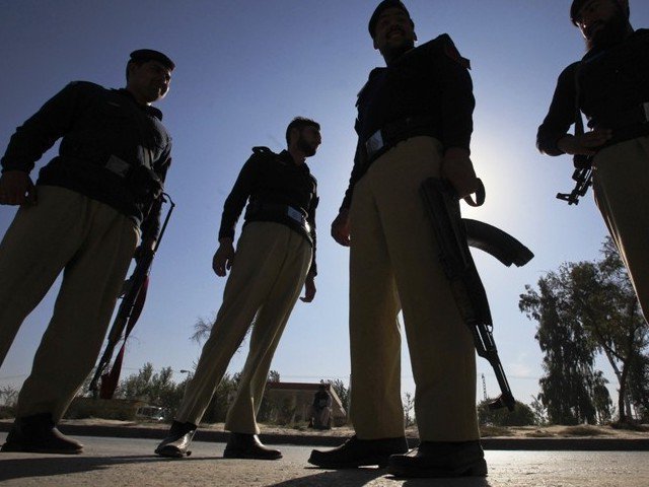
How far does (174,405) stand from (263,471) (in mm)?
22449

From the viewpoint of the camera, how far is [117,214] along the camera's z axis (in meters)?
2.79

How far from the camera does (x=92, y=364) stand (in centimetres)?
267

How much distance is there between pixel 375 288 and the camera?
232 centimetres

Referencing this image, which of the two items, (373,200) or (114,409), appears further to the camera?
(114,409)

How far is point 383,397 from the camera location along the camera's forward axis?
7.31ft

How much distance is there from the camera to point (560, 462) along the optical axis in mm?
3443

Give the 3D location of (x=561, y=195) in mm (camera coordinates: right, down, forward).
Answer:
(1588, -323, 3082)

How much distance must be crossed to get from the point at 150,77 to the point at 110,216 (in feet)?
4.06

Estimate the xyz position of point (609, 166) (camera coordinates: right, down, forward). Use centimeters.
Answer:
(143, -38, 230)

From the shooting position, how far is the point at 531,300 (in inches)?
1151

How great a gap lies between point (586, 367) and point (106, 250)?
34.5 metres

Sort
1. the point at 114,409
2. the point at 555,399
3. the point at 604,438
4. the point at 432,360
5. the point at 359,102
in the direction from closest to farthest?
the point at 432,360 → the point at 359,102 → the point at 604,438 → the point at 114,409 → the point at 555,399

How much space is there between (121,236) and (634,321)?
21992mm

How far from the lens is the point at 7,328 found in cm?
231

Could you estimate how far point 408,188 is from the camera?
210 cm

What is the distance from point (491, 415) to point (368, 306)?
43.6 metres

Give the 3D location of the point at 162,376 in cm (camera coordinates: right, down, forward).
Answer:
(-1444, 1191, 4103)

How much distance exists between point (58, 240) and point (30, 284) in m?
0.26

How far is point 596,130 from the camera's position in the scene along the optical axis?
7.97 ft

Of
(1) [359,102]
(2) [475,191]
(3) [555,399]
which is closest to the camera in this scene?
(2) [475,191]

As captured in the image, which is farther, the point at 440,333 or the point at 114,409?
the point at 114,409

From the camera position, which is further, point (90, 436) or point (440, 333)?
point (90, 436)
